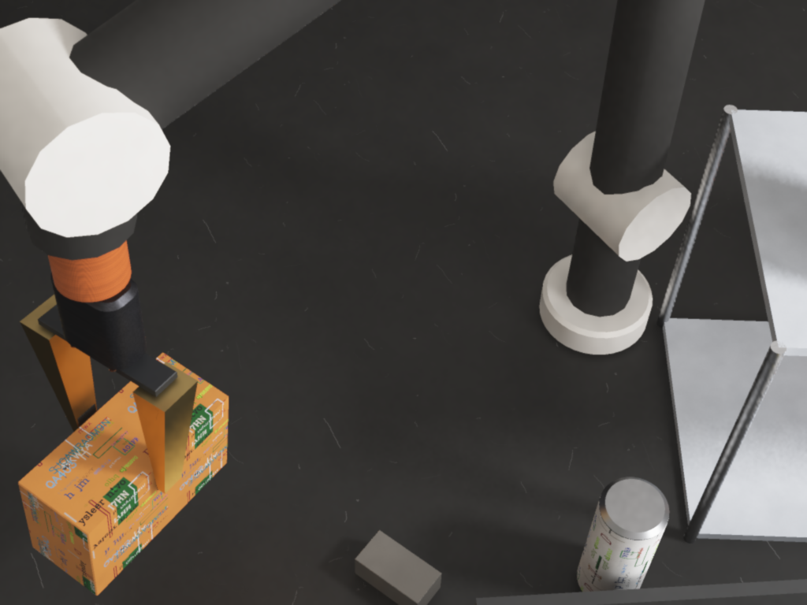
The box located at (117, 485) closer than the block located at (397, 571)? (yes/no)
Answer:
Yes.
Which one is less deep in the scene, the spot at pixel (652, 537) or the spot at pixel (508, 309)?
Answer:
The spot at pixel (652, 537).
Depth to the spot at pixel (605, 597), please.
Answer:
89.6 centimeters.
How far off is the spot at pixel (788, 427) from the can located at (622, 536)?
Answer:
28.4 centimeters.
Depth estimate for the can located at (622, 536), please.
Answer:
86.7 centimeters.
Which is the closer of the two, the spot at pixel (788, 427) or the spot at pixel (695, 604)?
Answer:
The spot at pixel (695, 604).
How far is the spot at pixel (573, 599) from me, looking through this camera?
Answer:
89.5 centimeters.
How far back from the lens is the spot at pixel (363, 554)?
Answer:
96.5 centimeters.
